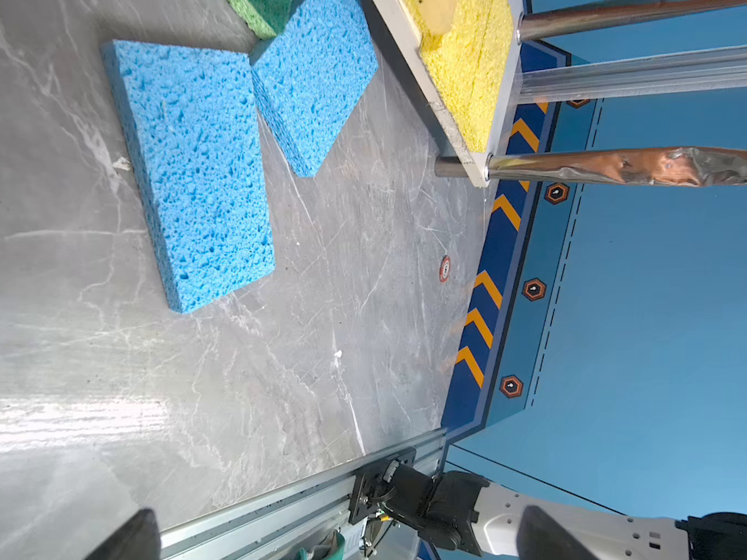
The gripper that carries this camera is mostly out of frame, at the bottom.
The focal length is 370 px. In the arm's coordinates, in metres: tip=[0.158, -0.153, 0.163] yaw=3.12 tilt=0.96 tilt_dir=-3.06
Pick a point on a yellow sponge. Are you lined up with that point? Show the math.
Yellow sponge: pixel (464, 57)
Spot straight below the gripper: (67, 359)
Offset right in the image ~ 0.278 m
Offset up in the image ~ 0.155 m
Image right, in the arm's axes = (cos(yaw), sin(yaw)) = (cos(3.12), sin(3.12)) = (-1.000, 0.022)
Image up, in the arm's axes = (-sin(yaw), cos(yaw)) = (-0.022, -1.000)
Move = offset right * image right + offset up * image up = 0.278 * (-1.000, 0.022) + 0.155 * (-0.022, -1.000) = (-0.281, -0.149) m
Target = tip + move = (0.158, -0.153) + (-0.281, -0.149) = (-0.123, -0.302) m
Length of the move = sqrt((-0.281)**2 + (-0.149)**2) = 0.318 m
Lined up (within 0.02 m)? 0.318 >= 0.02, so no
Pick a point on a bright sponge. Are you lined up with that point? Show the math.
Bright sponge: pixel (183, 96)
Spot straight below the gripper: (67, 359)
Offset right in the image ~ 0.071 m
Offset up in the image ~ 0.111 m
Image right, in the arm's axes = (cos(yaw), sin(yaw)) = (cos(3.12), sin(3.12)) = (-1.000, 0.022)
Image up, in the arm's axes = (-sin(yaw), cos(yaw)) = (-0.022, -1.000)
Move = offset right * image right + offset up * image up = 0.071 * (-1.000, 0.022) + 0.111 * (-0.022, -1.000) = (-0.073, -0.109) m
Target = tip + move = (0.158, -0.153) + (-0.073, -0.109) = (0.085, -0.262) m
Length of the move = sqrt((-0.073)**2 + (-0.109)**2) = 0.131 m
Lined up (within 0.02 m)? 0.131 >= 0.02, so no
